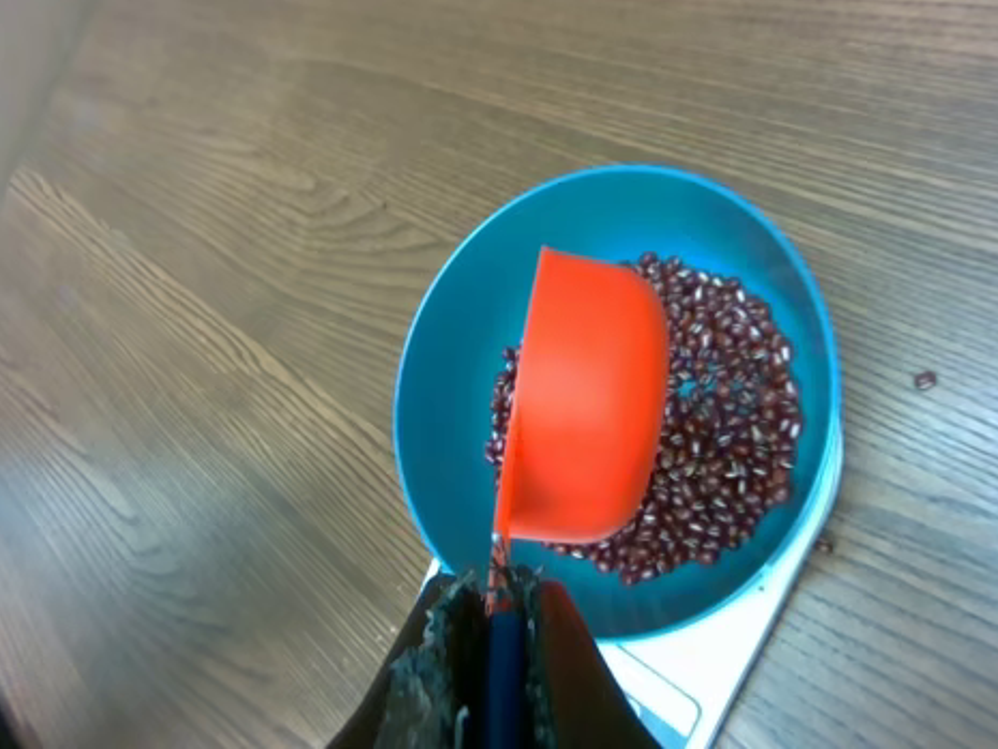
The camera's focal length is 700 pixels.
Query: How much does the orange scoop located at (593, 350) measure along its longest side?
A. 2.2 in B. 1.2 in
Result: A. 2.2 in
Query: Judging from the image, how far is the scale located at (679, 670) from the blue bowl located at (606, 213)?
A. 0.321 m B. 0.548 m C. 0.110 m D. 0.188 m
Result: D. 0.188 m
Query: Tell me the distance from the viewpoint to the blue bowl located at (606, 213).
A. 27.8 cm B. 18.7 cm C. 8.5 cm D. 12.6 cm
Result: A. 27.8 cm
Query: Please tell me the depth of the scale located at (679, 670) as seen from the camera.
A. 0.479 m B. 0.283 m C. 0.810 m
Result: B. 0.283 m
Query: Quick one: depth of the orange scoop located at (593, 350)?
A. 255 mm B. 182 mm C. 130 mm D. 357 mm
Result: C. 130 mm
